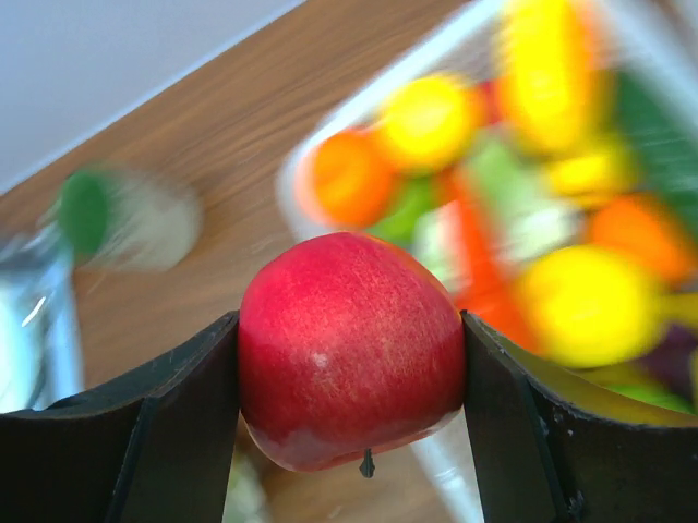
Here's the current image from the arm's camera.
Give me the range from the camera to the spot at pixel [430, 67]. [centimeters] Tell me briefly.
That's 31.9 centimeters.
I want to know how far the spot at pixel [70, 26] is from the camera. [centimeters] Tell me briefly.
It's roughly 42.9 centimeters from the lens.
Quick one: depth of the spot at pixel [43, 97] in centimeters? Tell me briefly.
Looks like 51.1 centimeters.
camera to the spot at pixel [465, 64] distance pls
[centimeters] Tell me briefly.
About 32.9 centimeters from the camera.
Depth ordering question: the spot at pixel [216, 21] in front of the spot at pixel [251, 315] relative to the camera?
no
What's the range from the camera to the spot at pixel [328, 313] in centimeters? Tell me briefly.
The camera is 11.3 centimeters from the spot at pixel [328, 313].
